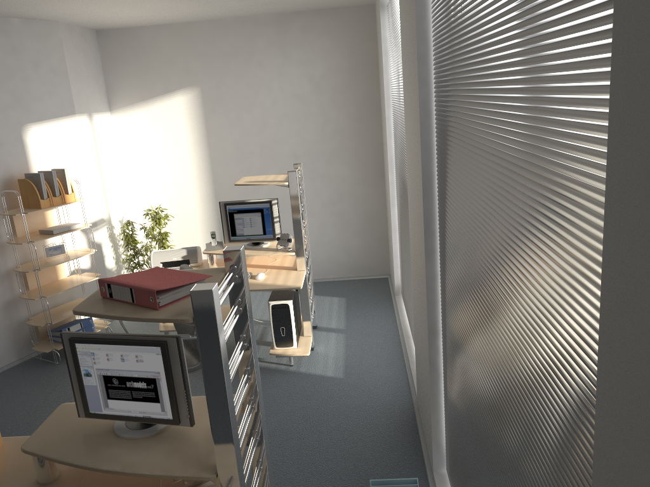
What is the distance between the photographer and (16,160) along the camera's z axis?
5.00 m

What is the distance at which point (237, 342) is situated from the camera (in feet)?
7.61

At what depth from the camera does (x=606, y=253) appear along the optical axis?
72cm

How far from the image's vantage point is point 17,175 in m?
5.02

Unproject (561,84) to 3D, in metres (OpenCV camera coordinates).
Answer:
(0.43, -0.29, 1.03)

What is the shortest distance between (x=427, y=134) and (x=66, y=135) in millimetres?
4092

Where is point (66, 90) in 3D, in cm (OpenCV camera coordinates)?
(-247, -147, 539)

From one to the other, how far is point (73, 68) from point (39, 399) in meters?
3.14

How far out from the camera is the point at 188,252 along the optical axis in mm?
5038

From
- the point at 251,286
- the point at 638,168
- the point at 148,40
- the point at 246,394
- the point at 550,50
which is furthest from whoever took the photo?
the point at 148,40

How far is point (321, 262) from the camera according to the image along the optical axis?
6.61 meters

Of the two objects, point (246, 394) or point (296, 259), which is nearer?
point (246, 394)

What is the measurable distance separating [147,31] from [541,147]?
228 inches

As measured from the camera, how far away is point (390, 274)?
21.7ft

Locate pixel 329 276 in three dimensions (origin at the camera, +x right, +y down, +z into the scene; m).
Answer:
(0.05, 0.39, 6.65)

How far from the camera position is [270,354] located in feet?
15.0

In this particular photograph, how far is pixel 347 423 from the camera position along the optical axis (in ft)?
12.3

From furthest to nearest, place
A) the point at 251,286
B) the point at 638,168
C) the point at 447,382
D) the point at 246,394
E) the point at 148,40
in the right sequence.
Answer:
1. the point at 148,40
2. the point at 251,286
3. the point at 447,382
4. the point at 246,394
5. the point at 638,168

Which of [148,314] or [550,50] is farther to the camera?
[148,314]

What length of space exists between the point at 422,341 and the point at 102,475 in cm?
180

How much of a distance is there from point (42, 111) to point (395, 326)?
150 inches

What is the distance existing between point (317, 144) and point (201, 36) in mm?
1675

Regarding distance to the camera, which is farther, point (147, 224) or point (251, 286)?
point (147, 224)
